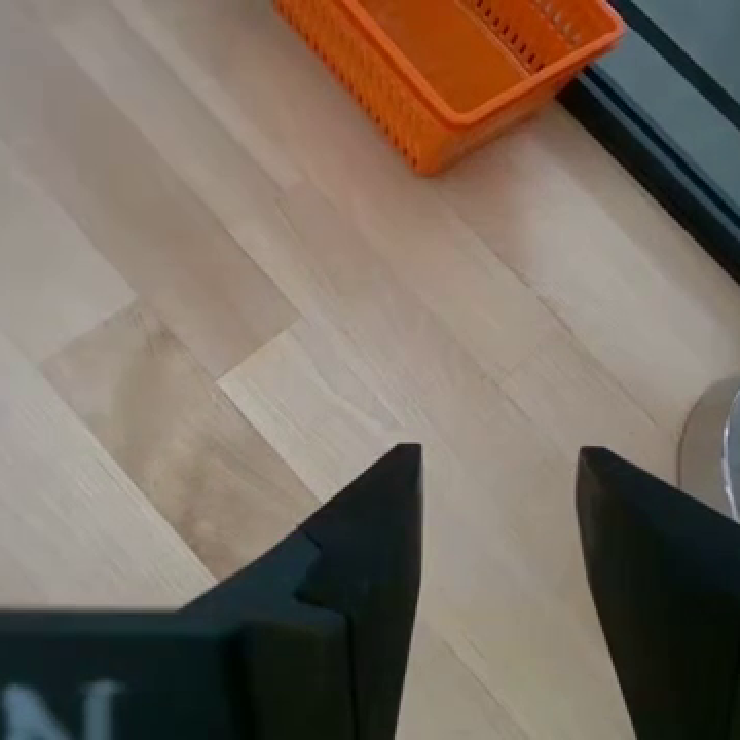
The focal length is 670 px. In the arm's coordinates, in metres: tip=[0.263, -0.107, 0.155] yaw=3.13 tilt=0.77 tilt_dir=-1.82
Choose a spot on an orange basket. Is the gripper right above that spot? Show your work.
Orange basket: at (449, 64)
Going straight down, the gripper lands at: (370, 573)
Gap right in the picture ≈ 0.033 m
Gap up in the picture ≈ 0.268 m
Picture right, in the arm's axes = (cos(yaw), sin(yaw)) = (cos(3.13), sin(3.13)) = (-1.000, 0.012)
Picture up, in the arm's axes = (-sin(yaw), cos(yaw)) = (-0.012, -1.000)
Move = gap right × picture right + gap up × picture up = 0.033 × (-1.000, 0.012) + 0.268 × (-0.012, -1.000) = (-0.036, -0.268) m
Goal = tip + move = (0.263, -0.107) + (-0.036, -0.268) = (0.227, -0.375) m
Length of the move = √((-0.036)² + (-0.268)²) = 0.270 m
Lined up (within 0.02 m)? 0.270 ≥ 0.02, so no
